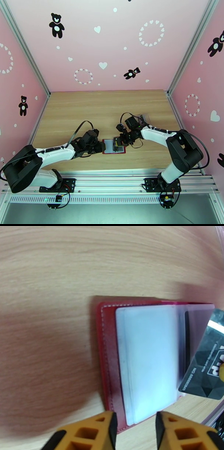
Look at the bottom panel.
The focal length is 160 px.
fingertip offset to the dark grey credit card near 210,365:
0.068 m to the right, then 0.005 m up, then 0.045 m forward
